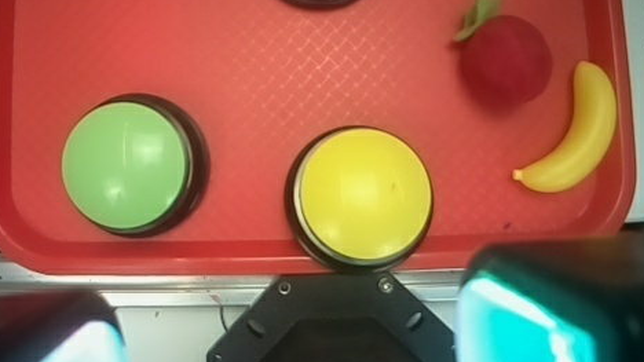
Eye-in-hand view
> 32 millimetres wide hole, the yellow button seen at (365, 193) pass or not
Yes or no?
no
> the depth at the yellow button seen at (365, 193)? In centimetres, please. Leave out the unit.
24.2
